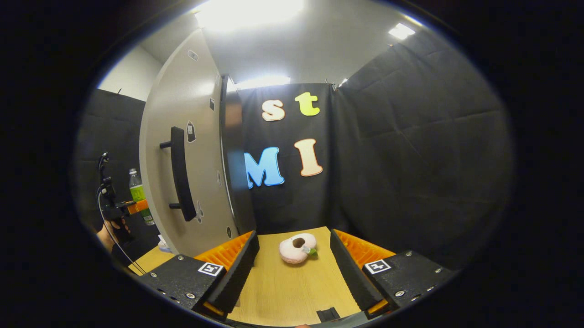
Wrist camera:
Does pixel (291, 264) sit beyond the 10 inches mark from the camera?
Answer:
yes
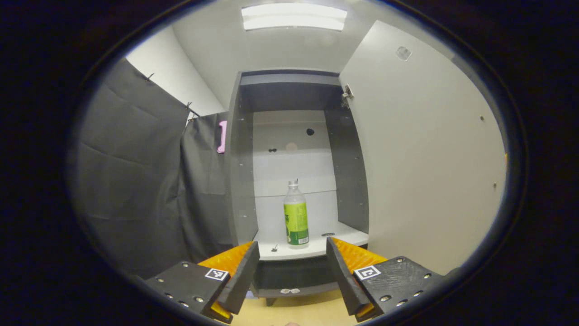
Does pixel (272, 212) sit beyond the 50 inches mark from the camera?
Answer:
no
